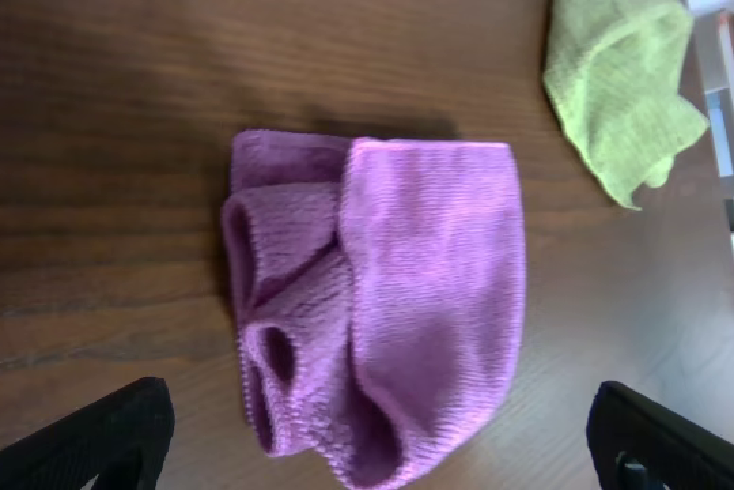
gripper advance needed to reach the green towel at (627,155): 347 mm.
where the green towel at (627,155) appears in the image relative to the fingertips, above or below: Above.
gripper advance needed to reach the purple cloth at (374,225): 99 mm.
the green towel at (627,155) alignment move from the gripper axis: 241 mm right; 36 mm down.
